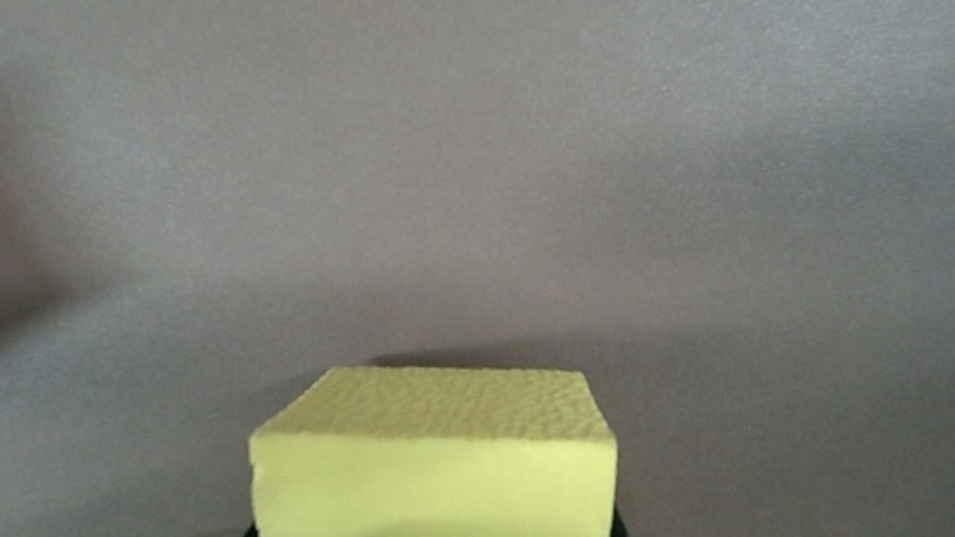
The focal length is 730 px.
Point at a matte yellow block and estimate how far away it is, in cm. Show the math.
Position in the image: (433, 504)
Edges: (258, 526), (608, 526)
Size in pixels = 608 - 258 = 350 px
Real size ≈ 5.6 cm
Depth = focal length × real size / size in pixels = 730 × 5.6 / 350 = 11.7 cm
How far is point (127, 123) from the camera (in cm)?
17.9
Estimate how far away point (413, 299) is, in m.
0.182
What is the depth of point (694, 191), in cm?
18.0
